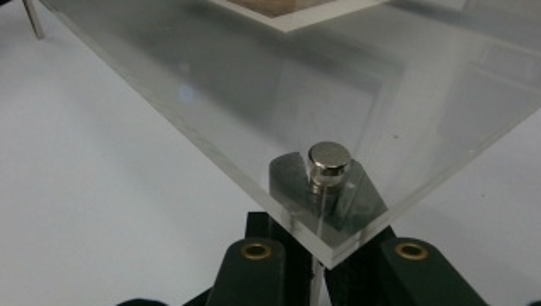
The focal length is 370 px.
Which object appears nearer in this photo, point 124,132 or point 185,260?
point 185,260

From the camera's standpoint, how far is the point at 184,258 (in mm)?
139

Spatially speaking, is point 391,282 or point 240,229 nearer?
point 391,282

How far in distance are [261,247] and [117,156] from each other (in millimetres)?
136

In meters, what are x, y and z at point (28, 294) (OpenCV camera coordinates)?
(-0.092, 0.054, 0.141)

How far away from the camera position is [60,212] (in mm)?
166

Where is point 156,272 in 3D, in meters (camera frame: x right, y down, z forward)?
(-0.042, 0.044, 0.137)

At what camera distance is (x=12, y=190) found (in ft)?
0.597

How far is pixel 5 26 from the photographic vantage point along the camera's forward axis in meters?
0.325

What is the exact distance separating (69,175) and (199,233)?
82mm

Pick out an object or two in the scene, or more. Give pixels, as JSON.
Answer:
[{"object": "metal cap", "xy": [327, 163]}]

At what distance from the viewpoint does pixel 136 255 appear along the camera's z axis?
0.144 meters

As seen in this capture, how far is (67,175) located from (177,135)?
0.184 feet

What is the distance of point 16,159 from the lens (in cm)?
19.8

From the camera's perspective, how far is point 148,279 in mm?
136

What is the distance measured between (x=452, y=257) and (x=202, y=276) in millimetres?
86

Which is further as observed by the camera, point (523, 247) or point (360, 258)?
point (523, 247)

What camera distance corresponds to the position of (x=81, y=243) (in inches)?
6.00
